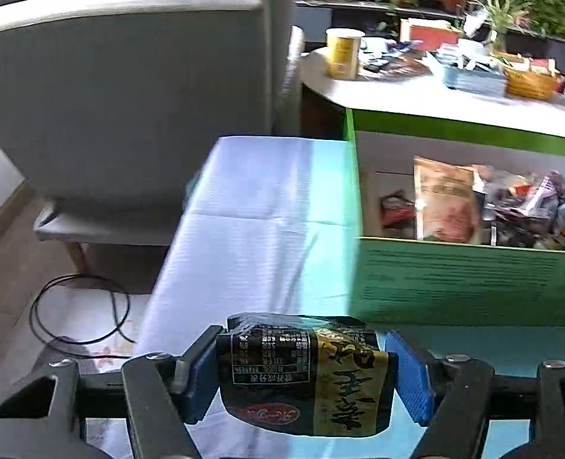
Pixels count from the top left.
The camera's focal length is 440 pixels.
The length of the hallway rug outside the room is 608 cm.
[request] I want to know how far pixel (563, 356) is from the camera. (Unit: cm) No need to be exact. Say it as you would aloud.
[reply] twenty-five centimetres
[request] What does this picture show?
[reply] A gripper holds a dark, shiny packet with a yellow label in front of a green box of snack packets, with a chair and a cluttered white table behind.
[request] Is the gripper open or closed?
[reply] Closed around a packet
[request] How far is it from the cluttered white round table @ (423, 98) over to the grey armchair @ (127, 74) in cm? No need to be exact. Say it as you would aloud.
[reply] sixty-four centimetres
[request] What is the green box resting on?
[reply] It is resting on a table covered with a blue-teal cloth.
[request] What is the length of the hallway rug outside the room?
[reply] The hallway rug is 608 cm long.
